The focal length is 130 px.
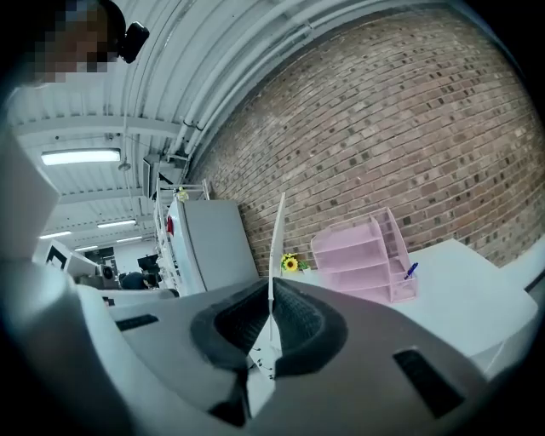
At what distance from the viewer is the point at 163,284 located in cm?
242.5

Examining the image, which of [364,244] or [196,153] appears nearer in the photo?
[364,244]

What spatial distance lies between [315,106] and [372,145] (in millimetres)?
463

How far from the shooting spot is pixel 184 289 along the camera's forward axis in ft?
3.26

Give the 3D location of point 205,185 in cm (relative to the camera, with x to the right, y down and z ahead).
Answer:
(-84.5, -38.0, 153.9)

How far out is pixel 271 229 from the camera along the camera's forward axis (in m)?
1.05

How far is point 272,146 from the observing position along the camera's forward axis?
959 millimetres

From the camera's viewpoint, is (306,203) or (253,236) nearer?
(306,203)

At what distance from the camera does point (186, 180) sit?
2.19 m

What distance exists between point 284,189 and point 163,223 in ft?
3.88

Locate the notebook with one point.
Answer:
[276, 243]

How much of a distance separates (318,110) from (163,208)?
167.1 centimetres

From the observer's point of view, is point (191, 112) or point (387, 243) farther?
point (191, 112)

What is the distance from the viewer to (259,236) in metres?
1.14

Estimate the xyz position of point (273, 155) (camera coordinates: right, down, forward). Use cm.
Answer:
(2.1, -46.5, 95.7)

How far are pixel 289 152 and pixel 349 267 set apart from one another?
81.5 centimetres

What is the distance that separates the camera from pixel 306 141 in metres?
0.79

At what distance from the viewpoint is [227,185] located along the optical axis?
1.36 metres
